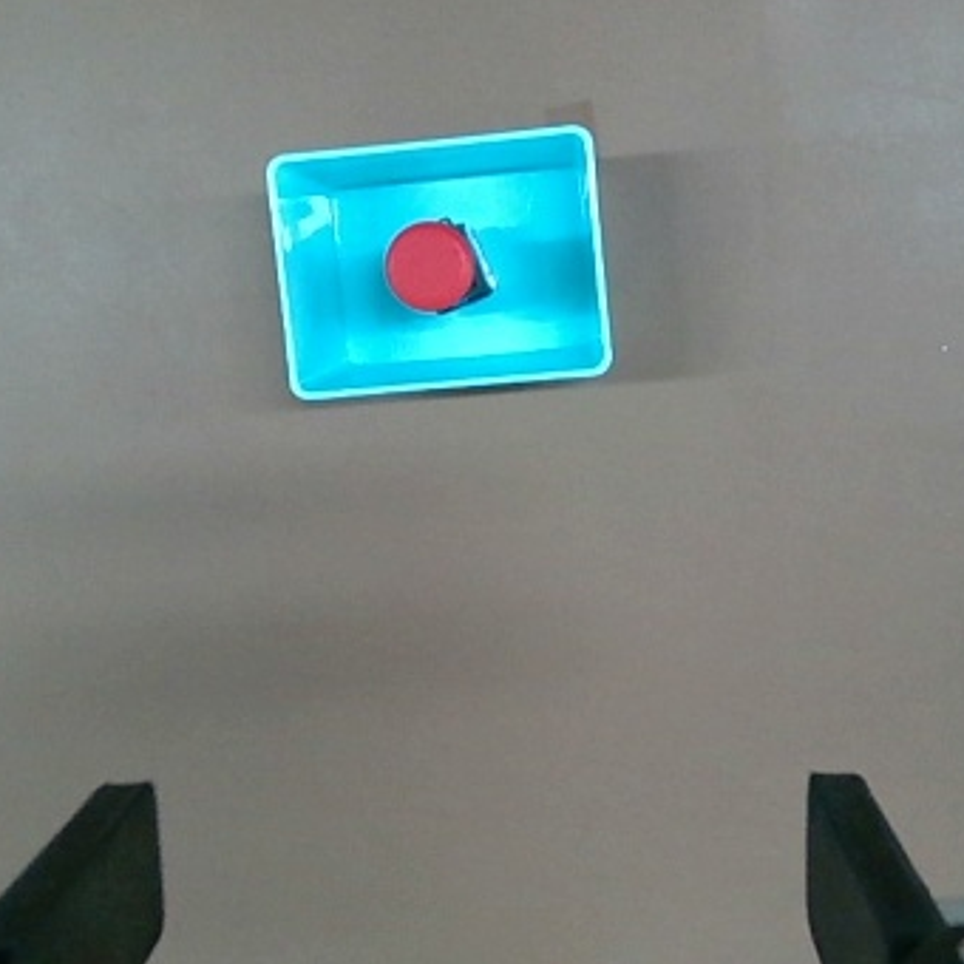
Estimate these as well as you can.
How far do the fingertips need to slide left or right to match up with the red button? left by 4.5cm
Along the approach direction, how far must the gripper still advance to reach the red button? 32.1cm
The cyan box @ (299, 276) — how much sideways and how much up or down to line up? left by 11.1cm; up by 8.4cm
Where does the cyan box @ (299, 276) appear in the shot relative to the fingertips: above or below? above
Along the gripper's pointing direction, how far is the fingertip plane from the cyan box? 35.7cm
